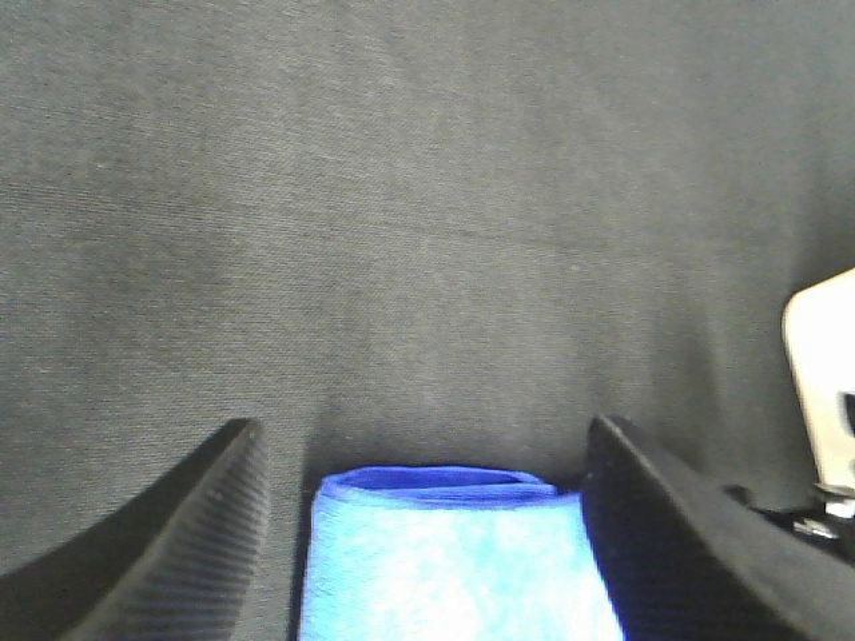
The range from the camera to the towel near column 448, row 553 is 27 cm.
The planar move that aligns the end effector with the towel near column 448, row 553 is 1 cm to the right and 12 cm down.
